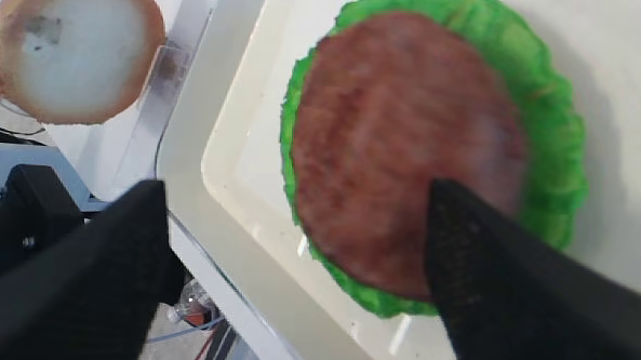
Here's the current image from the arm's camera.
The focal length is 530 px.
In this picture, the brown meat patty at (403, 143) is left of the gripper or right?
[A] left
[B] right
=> B
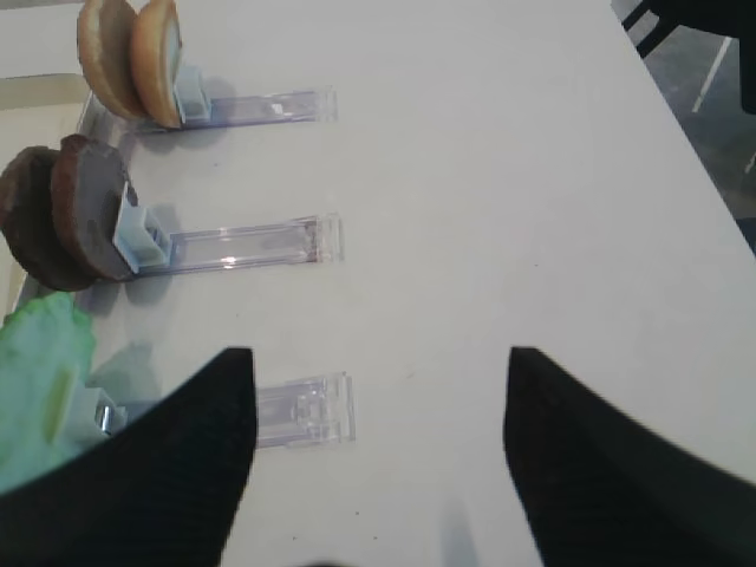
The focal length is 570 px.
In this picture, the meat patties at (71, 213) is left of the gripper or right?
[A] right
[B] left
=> B
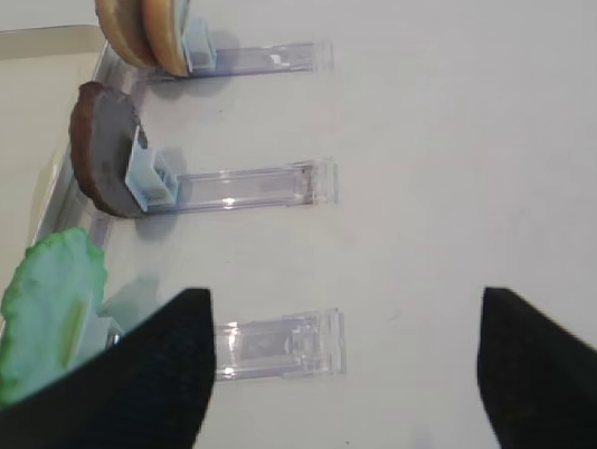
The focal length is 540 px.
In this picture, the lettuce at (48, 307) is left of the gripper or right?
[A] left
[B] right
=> A
